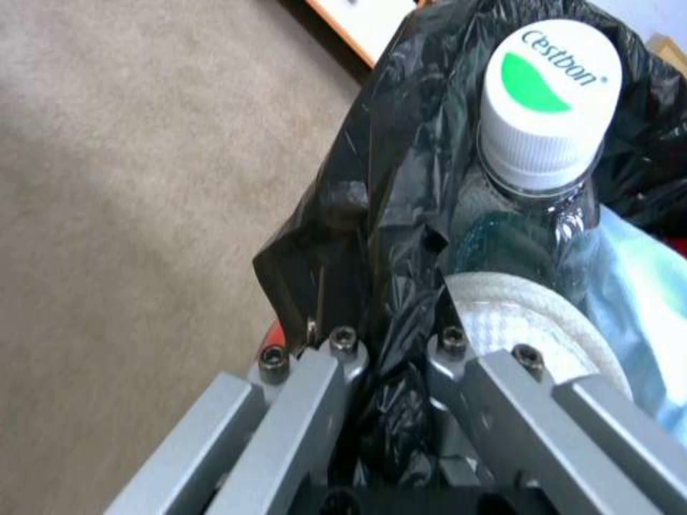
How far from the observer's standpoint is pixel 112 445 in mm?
476

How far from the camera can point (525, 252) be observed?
110 millimetres

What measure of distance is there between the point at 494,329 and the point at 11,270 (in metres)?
0.667

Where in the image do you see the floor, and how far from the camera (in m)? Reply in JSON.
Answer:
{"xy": [129, 179], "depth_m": 0.674}

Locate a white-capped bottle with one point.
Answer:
(537, 144)

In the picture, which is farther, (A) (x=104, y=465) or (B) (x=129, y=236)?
(B) (x=129, y=236)

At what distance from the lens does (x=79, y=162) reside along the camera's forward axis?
2.089 ft

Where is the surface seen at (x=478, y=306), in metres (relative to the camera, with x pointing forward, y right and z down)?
(0.104, 0.040, 0.011)

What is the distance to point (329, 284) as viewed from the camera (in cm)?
10.7

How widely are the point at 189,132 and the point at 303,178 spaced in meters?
0.292

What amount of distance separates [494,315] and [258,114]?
0.970 metres

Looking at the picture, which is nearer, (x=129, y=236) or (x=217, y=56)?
(x=129, y=236)

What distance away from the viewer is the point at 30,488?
0.416 m

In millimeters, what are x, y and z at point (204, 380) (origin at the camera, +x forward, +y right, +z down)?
(577, -232, 155)

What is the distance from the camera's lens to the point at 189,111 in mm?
843

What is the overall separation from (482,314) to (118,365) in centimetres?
57.9

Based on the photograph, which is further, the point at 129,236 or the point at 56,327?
the point at 129,236

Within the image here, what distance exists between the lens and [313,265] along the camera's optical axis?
115mm

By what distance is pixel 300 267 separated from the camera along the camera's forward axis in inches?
4.73

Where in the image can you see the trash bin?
(386, 215)
